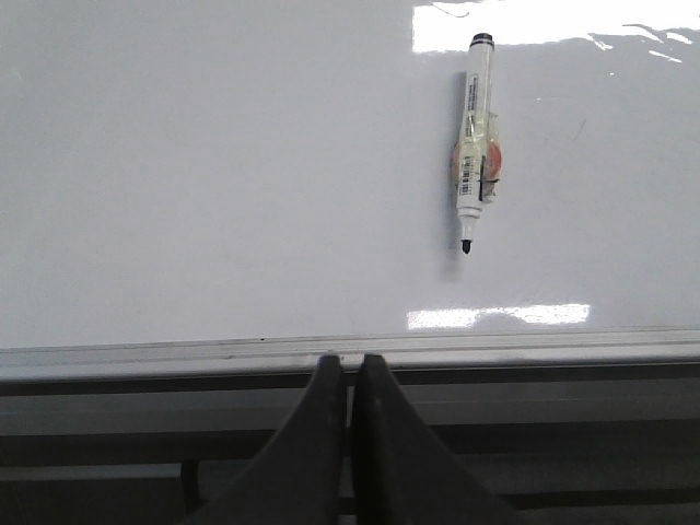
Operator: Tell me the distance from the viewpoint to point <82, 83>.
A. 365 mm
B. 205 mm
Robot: A.
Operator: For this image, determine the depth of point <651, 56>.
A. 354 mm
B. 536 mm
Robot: A.
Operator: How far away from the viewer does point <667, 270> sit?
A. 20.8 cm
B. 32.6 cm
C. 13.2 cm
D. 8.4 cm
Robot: B.
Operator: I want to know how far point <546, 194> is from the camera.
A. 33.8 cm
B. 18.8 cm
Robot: A.
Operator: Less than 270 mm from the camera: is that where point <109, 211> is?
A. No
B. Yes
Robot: A.
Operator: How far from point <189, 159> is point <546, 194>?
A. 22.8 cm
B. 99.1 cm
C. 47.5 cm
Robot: A.
